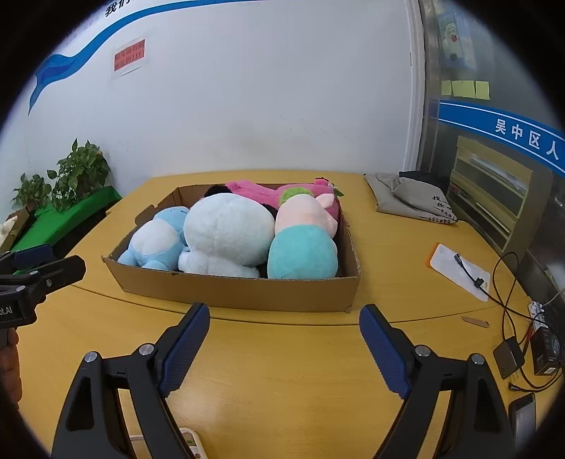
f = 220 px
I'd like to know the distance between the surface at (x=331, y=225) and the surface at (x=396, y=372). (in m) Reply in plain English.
Looks like 0.299 m.
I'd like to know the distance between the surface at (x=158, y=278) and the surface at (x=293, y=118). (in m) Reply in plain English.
Looks like 0.812 m.
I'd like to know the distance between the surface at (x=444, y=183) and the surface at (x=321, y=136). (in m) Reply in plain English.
Looks like 0.592 m.
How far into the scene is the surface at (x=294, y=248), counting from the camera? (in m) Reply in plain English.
0.298 m, roughly.
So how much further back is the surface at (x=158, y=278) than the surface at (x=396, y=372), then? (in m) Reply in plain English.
Looks like 0.239 m.
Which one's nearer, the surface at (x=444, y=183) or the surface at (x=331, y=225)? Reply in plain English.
The surface at (x=331, y=225), I think.
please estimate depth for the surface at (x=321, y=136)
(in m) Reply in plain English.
About 0.851 m.
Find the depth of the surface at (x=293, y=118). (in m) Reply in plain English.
Roughly 0.813 m.
